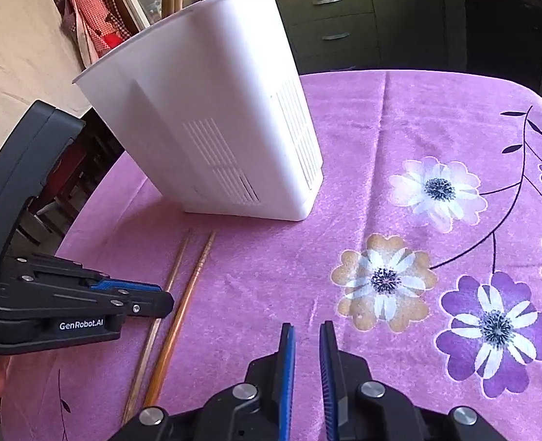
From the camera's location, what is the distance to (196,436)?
0.06 m

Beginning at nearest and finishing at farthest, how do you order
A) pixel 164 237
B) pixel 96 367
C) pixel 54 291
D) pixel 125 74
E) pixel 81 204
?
pixel 54 291 → pixel 125 74 → pixel 96 367 → pixel 164 237 → pixel 81 204

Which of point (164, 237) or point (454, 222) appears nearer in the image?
point (454, 222)

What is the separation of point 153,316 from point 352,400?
0.16m

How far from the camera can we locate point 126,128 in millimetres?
190

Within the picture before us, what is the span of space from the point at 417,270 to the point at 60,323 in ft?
0.66

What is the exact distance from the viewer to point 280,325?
0.562 ft

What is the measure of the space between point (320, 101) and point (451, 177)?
183mm

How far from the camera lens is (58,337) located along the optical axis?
0.12m

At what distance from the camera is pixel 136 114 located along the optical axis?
174 millimetres

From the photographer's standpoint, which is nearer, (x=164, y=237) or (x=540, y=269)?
(x=540, y=269)

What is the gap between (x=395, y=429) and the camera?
0.05m

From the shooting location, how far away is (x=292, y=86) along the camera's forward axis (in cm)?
16.4

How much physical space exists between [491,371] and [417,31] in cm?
177.7

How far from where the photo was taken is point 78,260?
306 mm

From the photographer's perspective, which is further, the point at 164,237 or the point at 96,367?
the point at 164,237

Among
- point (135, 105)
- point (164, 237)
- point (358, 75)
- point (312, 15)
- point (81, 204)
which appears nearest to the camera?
point (135, 105)

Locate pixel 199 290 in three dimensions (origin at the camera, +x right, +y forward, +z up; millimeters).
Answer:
(-52, 210, -50)

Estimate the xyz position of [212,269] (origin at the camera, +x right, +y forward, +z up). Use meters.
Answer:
(-0.043, 0.218, -0.035)

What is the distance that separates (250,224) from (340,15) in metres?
1.60

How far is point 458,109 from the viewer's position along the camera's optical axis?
0.25 meters

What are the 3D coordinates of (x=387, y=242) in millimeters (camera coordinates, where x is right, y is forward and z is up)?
(74, 181, -13)
